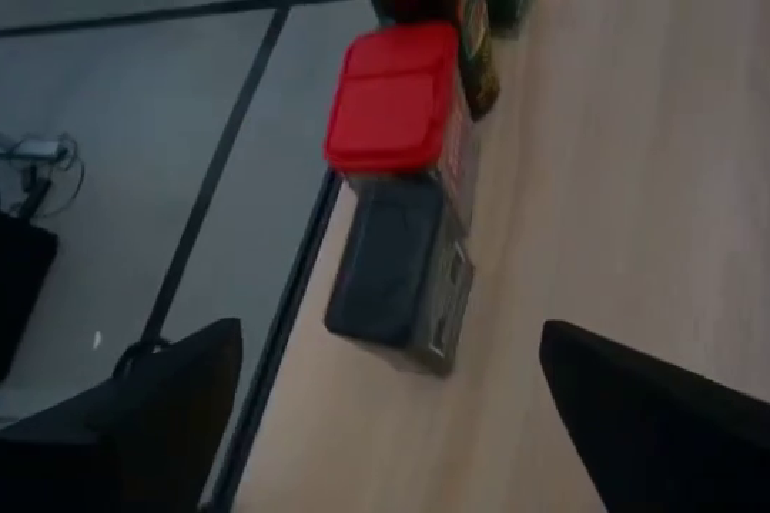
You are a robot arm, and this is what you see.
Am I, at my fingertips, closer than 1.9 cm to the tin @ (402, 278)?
no
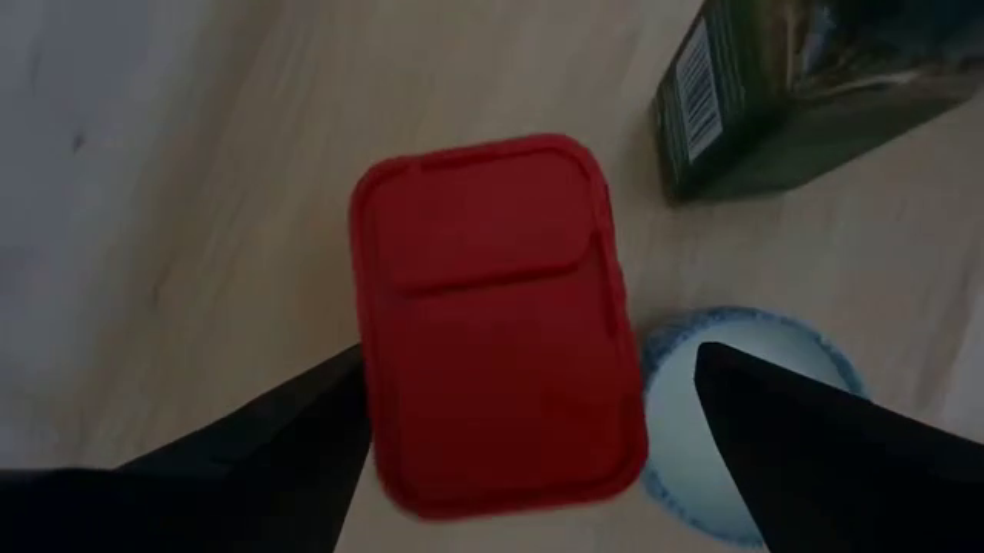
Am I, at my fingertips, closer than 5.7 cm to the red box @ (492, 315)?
yes
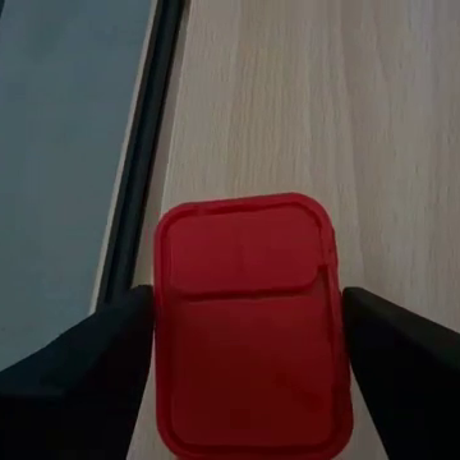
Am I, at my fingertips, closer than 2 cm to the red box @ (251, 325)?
yes
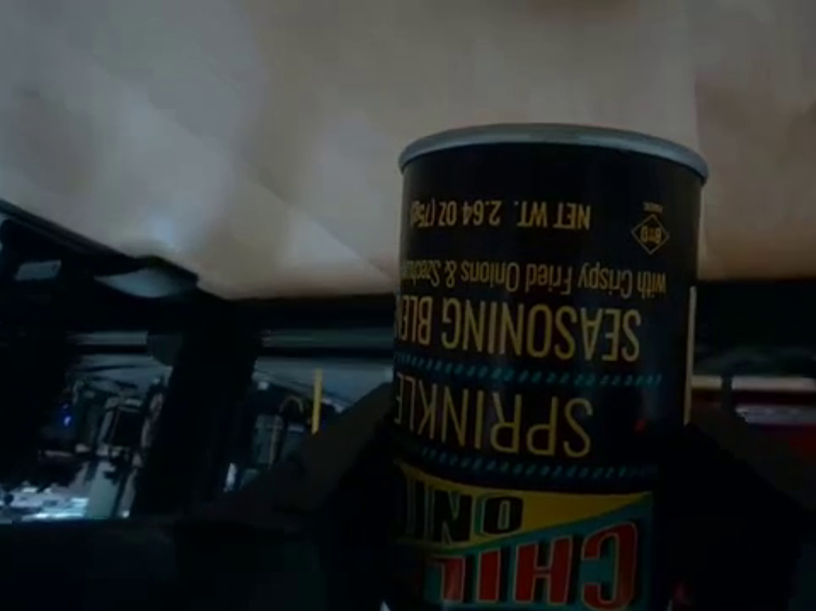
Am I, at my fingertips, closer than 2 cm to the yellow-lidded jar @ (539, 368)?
no
